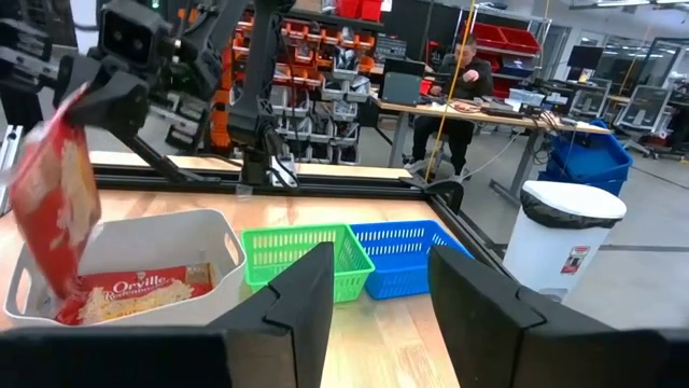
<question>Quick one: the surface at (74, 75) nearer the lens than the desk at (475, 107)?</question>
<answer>Yes.</answer>
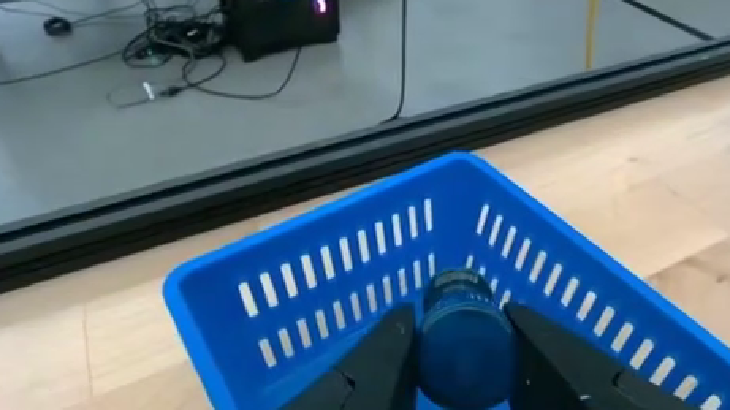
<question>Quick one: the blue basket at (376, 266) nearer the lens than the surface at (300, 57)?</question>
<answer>Yes.</answer>
